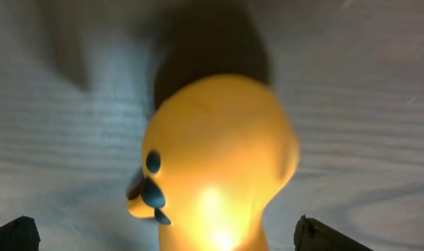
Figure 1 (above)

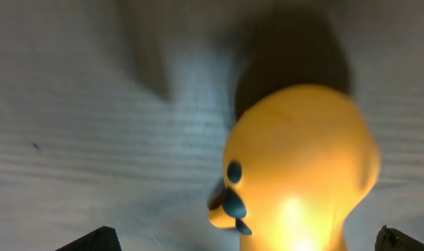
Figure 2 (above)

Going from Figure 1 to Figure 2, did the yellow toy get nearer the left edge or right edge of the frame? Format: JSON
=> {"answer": "right edge"}
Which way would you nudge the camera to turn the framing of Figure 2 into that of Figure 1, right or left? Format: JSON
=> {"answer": "right"}
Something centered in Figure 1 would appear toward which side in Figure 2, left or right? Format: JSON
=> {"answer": "right"}
